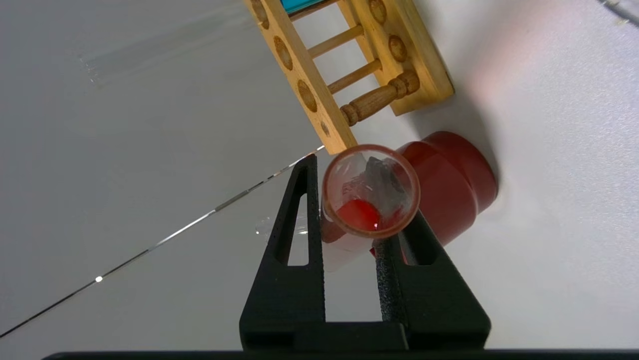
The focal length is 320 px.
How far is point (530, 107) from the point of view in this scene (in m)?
0.172

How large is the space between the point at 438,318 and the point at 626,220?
15.8cm

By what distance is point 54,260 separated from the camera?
355 mm

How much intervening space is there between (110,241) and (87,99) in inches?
6.34

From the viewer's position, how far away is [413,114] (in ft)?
0.898

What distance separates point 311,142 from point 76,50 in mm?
283

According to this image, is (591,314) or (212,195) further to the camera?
(212,195)

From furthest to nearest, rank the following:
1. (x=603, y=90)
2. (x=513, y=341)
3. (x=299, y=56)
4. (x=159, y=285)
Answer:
(x=159, y=285) → (x=513, y=341) → (x=299, y=56) → (x=603, y=90)

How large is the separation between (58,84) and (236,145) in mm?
199

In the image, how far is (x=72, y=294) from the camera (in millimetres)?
362

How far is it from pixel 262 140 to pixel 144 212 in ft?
0.531

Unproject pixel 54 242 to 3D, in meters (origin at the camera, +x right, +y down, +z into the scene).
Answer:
(-0.291, 0.072, 0.355)

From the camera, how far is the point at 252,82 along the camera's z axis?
1.299 ft

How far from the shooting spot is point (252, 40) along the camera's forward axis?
39.4 cm

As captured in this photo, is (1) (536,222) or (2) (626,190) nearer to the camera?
(2) (626,190)

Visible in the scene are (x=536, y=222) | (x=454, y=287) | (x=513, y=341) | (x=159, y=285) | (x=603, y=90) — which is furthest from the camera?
(x=159, y=285)

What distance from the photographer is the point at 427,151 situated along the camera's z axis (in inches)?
8.93

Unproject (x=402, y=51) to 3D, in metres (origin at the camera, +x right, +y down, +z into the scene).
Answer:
(0.059, -0.087, 0.222)

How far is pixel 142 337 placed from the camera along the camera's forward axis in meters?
0.380

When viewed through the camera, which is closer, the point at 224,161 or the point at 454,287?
the point at 454,287

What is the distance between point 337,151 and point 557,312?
0.214 metres

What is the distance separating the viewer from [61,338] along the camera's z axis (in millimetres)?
361

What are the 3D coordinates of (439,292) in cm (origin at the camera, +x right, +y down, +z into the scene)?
(2.8, 2.7, 7.4)
